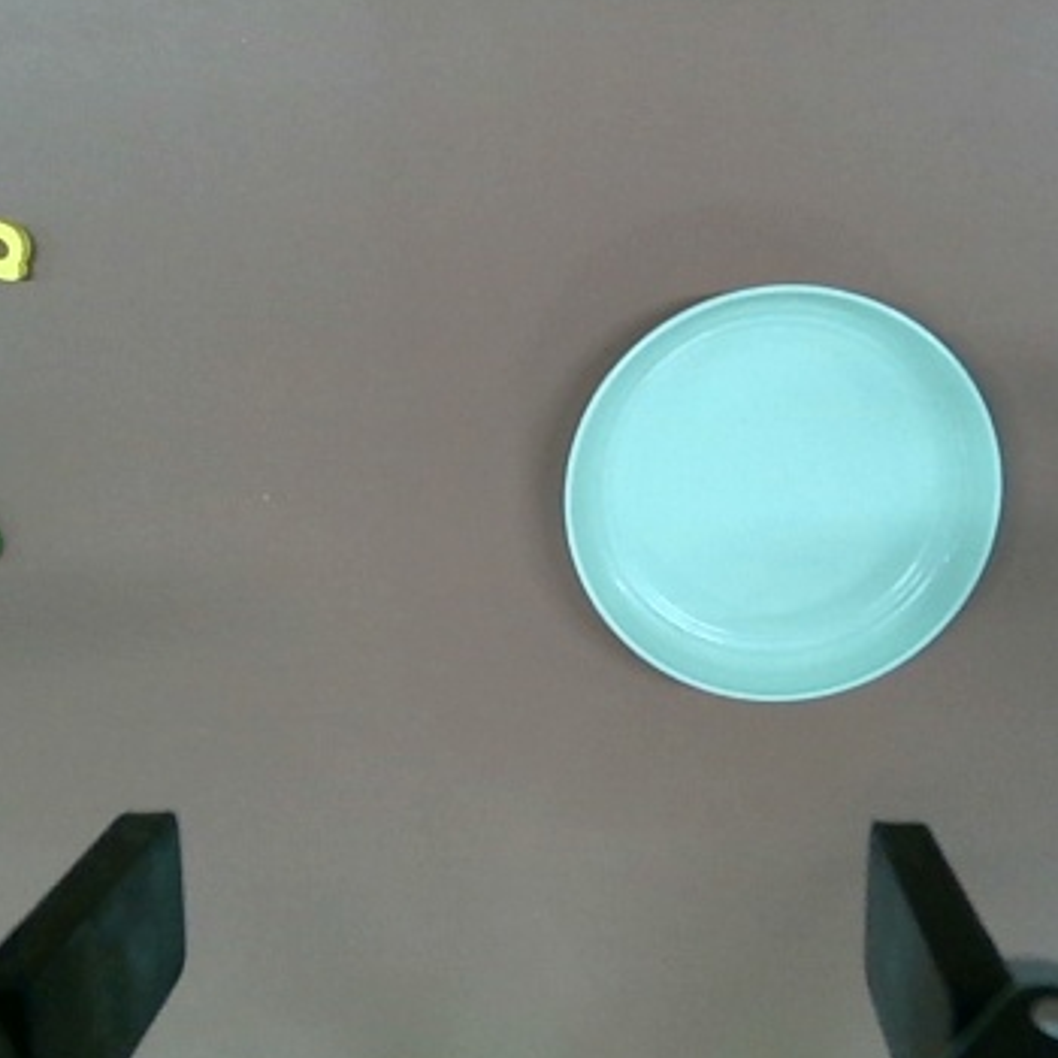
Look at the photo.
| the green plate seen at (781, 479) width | 19.5 cm |
